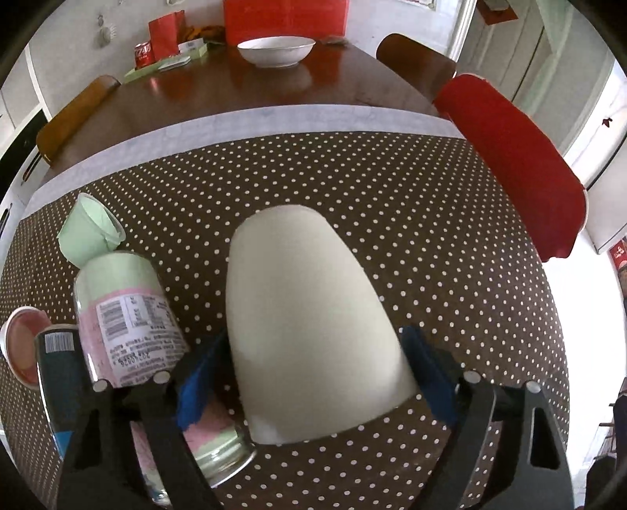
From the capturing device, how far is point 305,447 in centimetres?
11.5

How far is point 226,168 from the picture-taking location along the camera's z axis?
0.216 metres

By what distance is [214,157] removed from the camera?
0.224 metres

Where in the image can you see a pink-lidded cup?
(20, 345)

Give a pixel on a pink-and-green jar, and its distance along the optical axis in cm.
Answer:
(129,326), 8.6 cm

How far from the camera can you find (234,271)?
110 mm

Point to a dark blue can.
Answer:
[59,377]

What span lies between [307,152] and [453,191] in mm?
163

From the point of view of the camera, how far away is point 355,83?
1.158 ft

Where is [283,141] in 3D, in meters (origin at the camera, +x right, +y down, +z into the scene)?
(-0.035, -0.131, 0.241)

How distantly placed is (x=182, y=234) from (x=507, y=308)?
29.4 centimetres

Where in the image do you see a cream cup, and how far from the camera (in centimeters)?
(310, 326), 8.3 centimeters

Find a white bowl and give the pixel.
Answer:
(276, 49)

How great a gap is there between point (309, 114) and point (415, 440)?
0.356 m

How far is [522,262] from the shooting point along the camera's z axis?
0.191 m

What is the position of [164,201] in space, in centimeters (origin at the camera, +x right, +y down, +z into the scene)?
(-14.6, -5.7, 19.5)

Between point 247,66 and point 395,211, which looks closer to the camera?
point 395,211

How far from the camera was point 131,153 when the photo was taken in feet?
0.759

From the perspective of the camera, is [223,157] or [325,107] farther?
[325,107]

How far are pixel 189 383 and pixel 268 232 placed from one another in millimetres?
74

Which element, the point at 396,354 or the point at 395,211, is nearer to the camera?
the point at 396,354

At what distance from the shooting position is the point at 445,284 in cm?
17.3

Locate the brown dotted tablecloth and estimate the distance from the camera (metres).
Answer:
[431, 220], 0.203 metres
